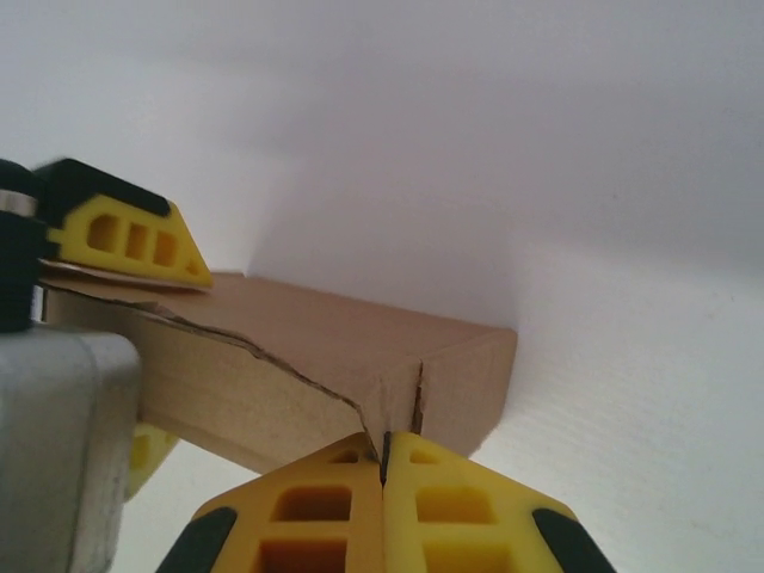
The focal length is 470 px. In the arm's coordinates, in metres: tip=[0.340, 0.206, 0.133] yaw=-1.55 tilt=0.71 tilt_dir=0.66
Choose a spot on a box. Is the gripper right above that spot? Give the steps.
Box: pixel (264, 370)
Going straight down, the gripper lands at: (462, 421)
Offset right in the picture ≈ -0.027 m
Offset up in the picture ≈ 0.019 m
Picture right, in the arm's axes = (cos(yaw), sin(yaw)) = (cos(-1.55), sin(-1.55)) = (0.021, -1.000)
Picture up, in the arm's axes = (-sin(yaw), cos(yaw)) = (1.000, 0.021)
Move = offset right * picture right + offset up * picture up = -0.027 * (0.021, -1.000) + 0.019 * (1.000, 0.021) = (0.018, 0.027) m
New position = tip + move = (0.340, 0.206) + (0.018, 0.027) = (0.358, 0.233) m
Distance to move = sqrt(0.018^2 + 0.027^2) = 0.032 m
Lined up (within 0.02 m)? 0.032 >= 0.02, so no
